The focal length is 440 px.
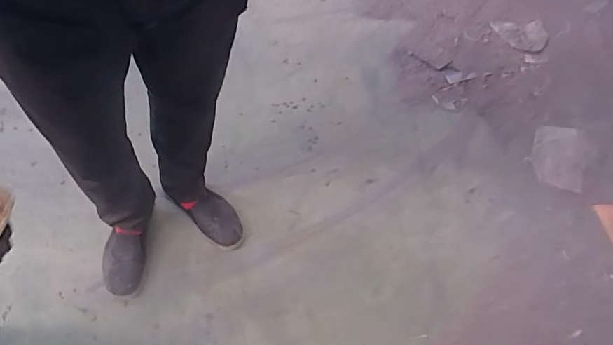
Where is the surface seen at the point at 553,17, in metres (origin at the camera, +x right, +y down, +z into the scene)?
(0.796, -0.516, 1.577)

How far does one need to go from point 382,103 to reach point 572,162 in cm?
51.3

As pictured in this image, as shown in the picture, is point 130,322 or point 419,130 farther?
point 419,130

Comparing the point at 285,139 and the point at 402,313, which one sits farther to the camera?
the point at 285,139

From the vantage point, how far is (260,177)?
3.862ft

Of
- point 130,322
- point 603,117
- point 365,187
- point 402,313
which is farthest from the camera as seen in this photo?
point 603,117

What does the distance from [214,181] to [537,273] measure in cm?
81.1

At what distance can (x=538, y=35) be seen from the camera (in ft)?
4.93

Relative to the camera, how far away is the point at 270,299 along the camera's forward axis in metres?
1.05

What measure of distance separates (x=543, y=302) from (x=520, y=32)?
831 millimetres

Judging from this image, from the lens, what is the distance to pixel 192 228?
1.08 m

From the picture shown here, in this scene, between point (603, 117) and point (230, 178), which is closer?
point (230, 178)

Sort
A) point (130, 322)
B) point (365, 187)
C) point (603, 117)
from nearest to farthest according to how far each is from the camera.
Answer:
point (130, 322) → point (365, 187) → point (603, 117)

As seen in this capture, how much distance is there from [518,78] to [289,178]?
0.78 meters

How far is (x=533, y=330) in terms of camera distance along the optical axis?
3.630 ft

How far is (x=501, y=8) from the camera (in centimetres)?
157.0

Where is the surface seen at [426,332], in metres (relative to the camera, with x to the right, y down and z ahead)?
(0.258, 0.355, 1.070)

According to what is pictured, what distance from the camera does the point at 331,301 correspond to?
3.483 feet

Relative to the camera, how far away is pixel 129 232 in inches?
37.94

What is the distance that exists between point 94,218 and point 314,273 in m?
0.57

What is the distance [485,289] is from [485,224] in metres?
0.17

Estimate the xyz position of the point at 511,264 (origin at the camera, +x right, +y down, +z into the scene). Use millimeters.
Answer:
(479, 218, 1175)

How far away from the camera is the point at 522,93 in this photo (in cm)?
139.6
